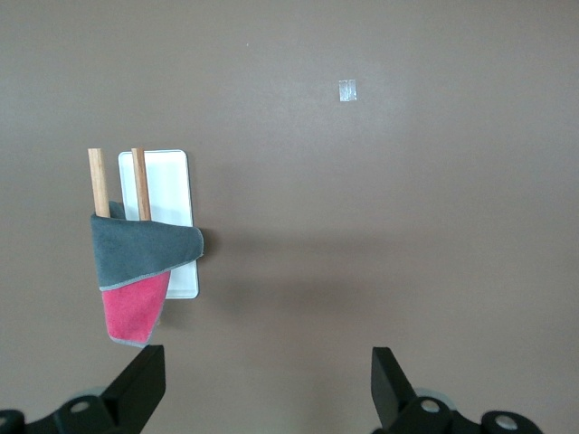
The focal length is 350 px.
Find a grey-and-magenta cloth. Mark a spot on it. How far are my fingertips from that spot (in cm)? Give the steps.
Where the fingertips would meet: at (270, 353), depth: about 16.4 cm
Grey-and-magenta cloth: at (137, 253), depth: about 44.6 cm
Ahead = object depth - fingertip depth = 44.6 - 16.4 = 28.2 cm
Right of the fingertips: about -18.7 cm
Down from the fingertips: about -2.1 cm
Total distance = sqrt(ahead^2 + right^2 + down^2) = sqrt(28.2^2 + (-18.7)^2 + (-2.1)^2) = 33.9 cm
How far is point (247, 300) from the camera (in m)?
0.580
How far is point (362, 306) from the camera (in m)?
0.573
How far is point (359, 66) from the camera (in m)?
0.513
